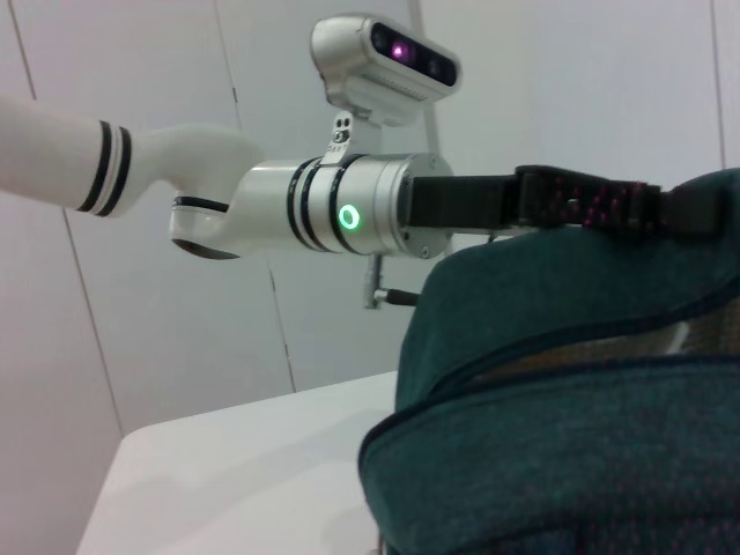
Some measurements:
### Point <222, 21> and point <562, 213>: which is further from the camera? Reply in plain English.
Looking at point <222, 21> and point <562, 213>, the one further back is point <222, 21>.

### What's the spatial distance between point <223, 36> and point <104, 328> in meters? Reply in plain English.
The estimated distance from point <104, 328> to point <223, 36> is 0.6 m.

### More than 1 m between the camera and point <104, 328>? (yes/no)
yes

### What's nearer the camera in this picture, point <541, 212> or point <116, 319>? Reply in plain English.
Of point <541, 212> and point <116, 319>, the lower depth value goes to point <541, 212>.

